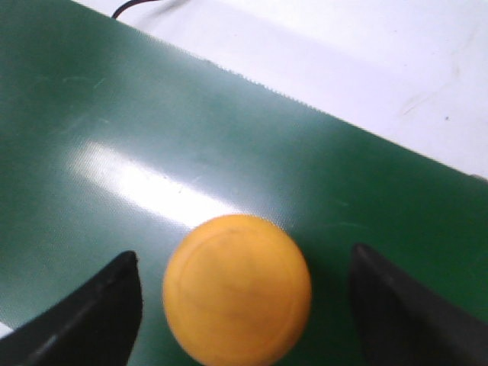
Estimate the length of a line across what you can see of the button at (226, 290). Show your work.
Real span ≈ 4.4 cm
Opposite edges: (163, 290), (311, 290)
Span in the image = 311 - 163 = 148 px
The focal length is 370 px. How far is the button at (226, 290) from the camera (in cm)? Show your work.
Distance = focal length × real span / span in the image = 370 × 4.4 / 148 = 11.0 cm
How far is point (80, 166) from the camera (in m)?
0.174
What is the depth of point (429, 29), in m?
0.258
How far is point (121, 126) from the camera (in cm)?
17.7
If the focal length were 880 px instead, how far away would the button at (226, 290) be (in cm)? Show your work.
Distance = focal length × real span / span in the image = 880 × 4.4 / 148 = 26.2 cm
